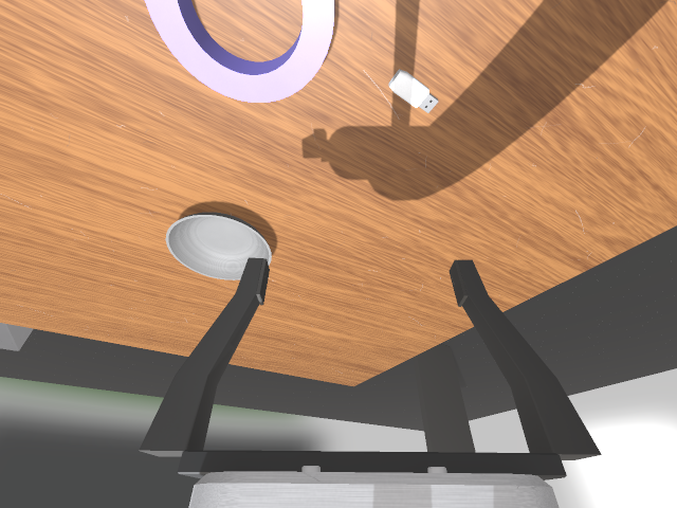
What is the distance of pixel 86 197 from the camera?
342mm

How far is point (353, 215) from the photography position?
14.34 inches

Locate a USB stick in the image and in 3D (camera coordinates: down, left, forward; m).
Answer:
(413,91), at (-0.128, -0.059, 0.250)

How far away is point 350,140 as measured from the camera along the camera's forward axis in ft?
0.95

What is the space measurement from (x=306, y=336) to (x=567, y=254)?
1.453ft

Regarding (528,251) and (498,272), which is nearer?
(528,251)

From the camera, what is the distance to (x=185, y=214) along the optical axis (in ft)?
1.19

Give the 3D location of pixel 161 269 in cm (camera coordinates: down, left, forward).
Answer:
(2.1, 24.8, 44.3)

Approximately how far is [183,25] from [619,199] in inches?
17.37

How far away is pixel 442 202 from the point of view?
35.0cm

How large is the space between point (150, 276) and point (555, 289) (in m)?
2.27

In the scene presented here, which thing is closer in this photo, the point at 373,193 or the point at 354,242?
the point at 373,193

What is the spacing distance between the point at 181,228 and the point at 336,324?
0.32 m

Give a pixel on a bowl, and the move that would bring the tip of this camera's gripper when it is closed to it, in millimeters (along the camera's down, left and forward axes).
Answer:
(216, 245), offset (-16, 164, 246)

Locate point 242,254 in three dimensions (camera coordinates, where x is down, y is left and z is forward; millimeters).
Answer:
(1, 124, 409)

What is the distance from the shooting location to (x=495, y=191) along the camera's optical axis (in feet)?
1.11

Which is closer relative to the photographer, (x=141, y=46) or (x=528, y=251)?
(x=141, y=46)

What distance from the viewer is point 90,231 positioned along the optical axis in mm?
383

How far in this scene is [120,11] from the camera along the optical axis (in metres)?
0.21
